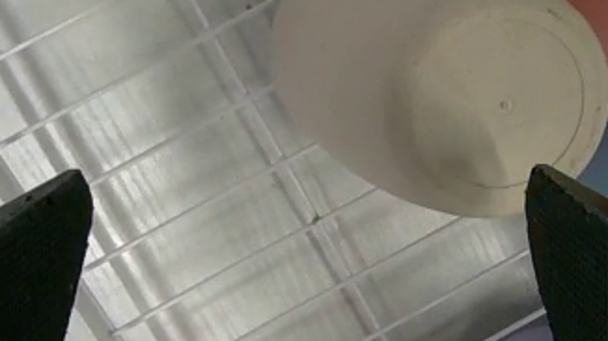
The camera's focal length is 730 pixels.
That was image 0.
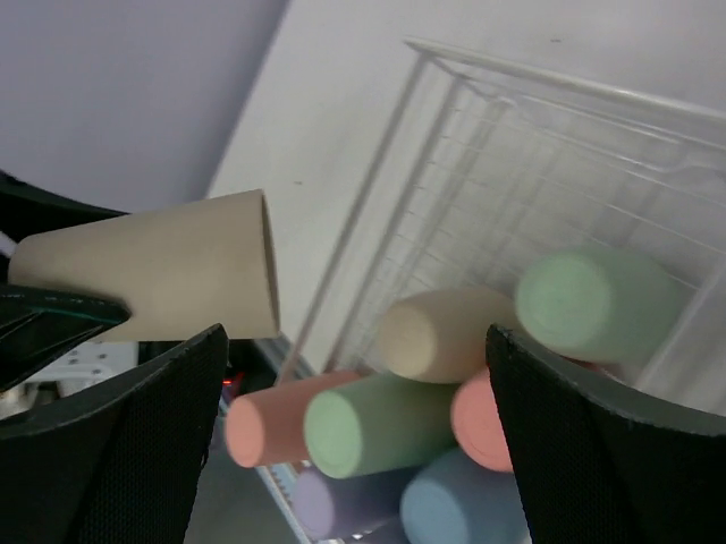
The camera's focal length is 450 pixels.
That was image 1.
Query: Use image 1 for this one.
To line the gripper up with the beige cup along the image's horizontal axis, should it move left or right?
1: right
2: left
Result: 2
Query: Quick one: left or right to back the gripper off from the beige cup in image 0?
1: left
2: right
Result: 1
